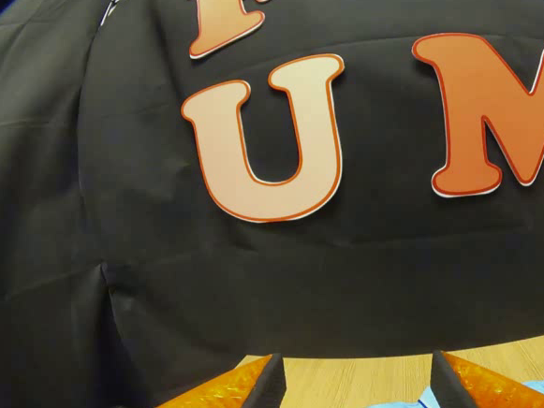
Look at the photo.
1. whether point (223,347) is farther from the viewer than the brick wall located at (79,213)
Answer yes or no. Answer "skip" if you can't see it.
skip
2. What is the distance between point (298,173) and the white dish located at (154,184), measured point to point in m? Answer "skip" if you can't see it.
skip
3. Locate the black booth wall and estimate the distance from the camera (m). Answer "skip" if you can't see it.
(366,283), 0.519 metres
